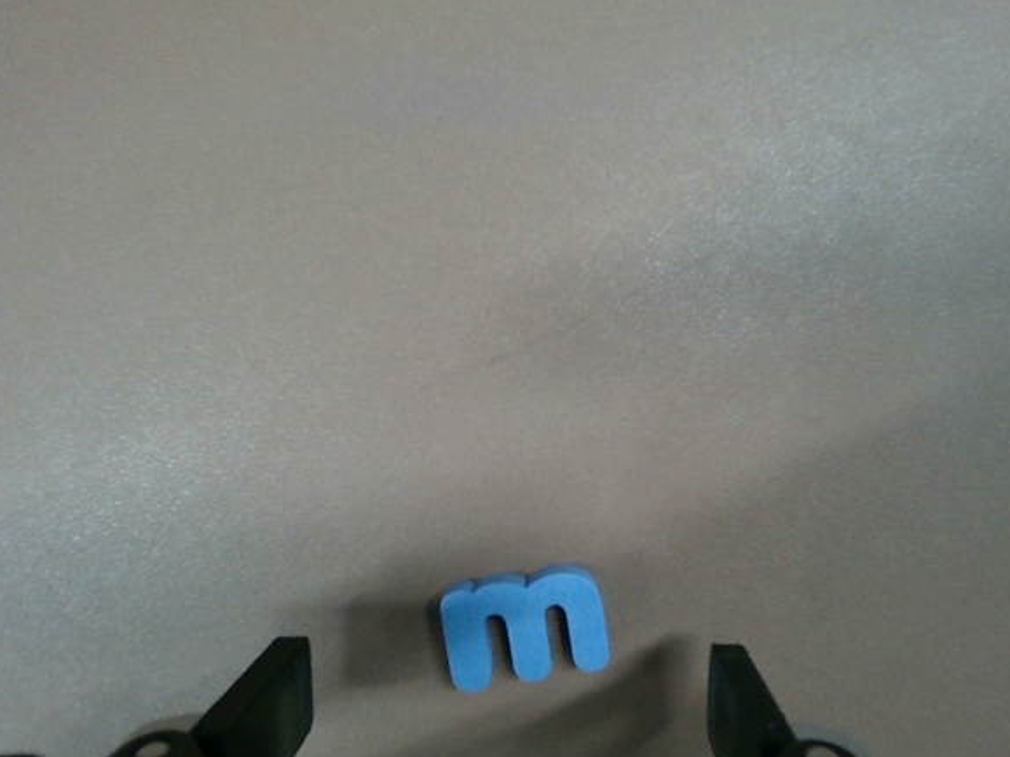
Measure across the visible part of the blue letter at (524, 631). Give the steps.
Physical size ≈ 2.4 cm
Edges: (515, 574), (533, 680)
Size in the image = sqrt((533 - 515)^2 + (680 - 574)^2) = 108 px
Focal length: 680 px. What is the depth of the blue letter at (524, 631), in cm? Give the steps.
Distance = focal length * physical size / size in the image = 680 * 2.4 / 108 = 15.1 cm
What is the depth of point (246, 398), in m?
0.154
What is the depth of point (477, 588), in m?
0.153
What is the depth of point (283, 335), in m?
0.154
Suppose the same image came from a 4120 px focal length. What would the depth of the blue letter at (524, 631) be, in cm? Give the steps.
Distance = focal length * physical size / size in the image = 4120 * 2.4 / 108 = 91.6 cm
